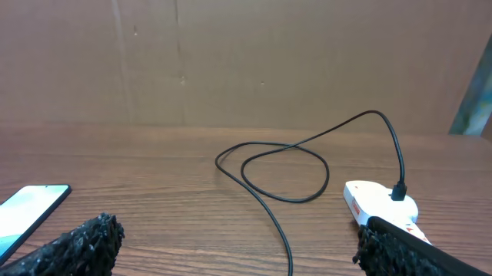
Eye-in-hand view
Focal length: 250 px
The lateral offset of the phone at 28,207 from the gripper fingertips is 0.309 metres left.
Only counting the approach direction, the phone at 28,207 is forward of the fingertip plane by 0.204 metres.
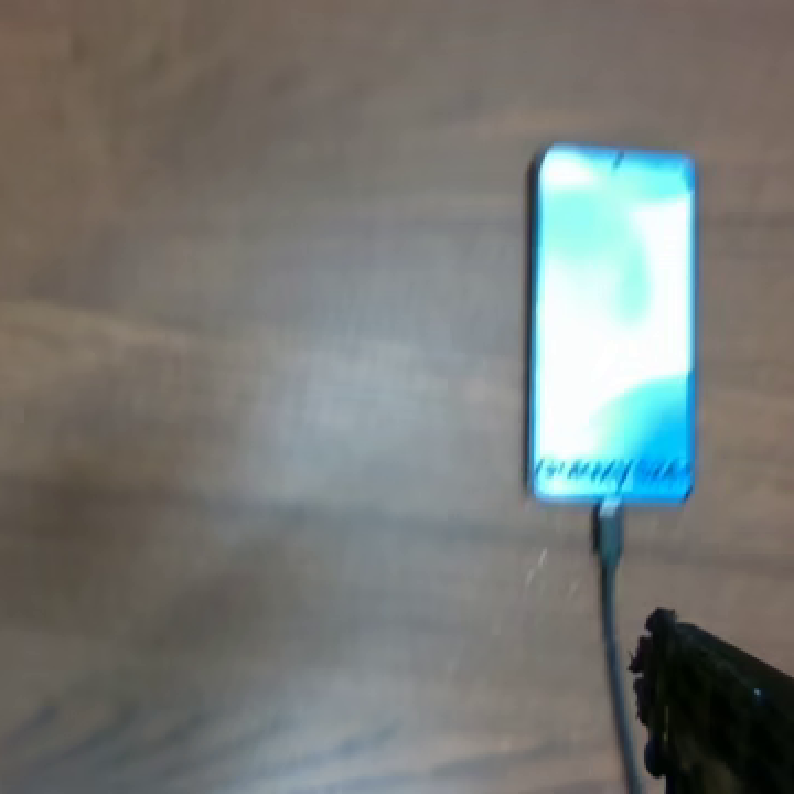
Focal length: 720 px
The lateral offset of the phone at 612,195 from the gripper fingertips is 0.137 metres right.
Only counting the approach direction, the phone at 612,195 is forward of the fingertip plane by 0.259 metres.
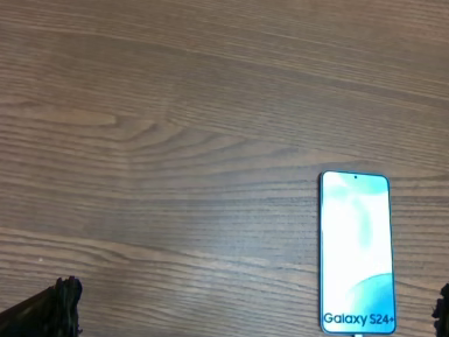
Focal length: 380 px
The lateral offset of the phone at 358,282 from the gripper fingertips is 0.093 metres right.
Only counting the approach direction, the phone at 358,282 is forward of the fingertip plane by 0.211 metres.
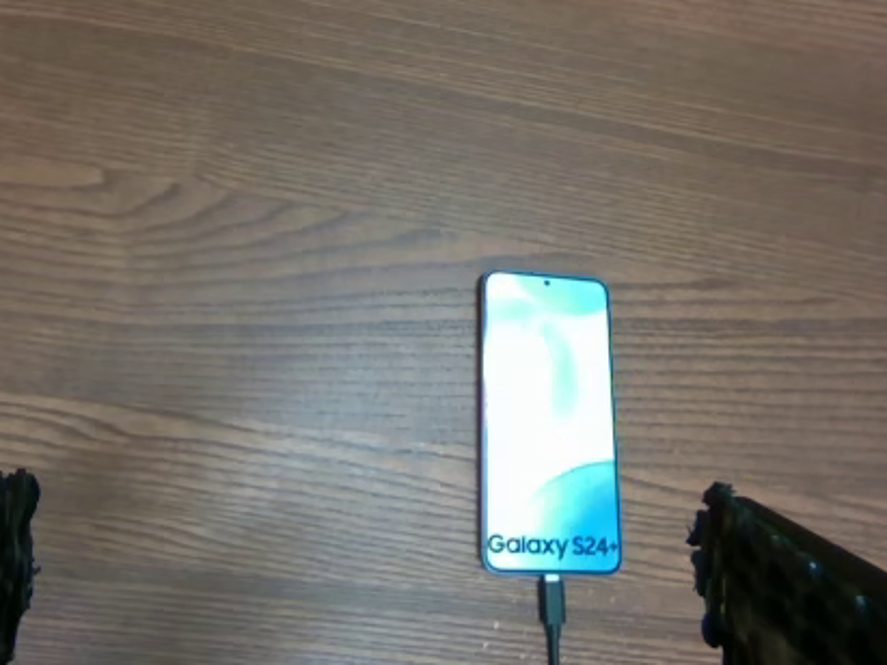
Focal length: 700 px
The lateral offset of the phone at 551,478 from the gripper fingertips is 0.093 metres right.
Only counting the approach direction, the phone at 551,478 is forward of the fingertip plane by 0.211 metres.
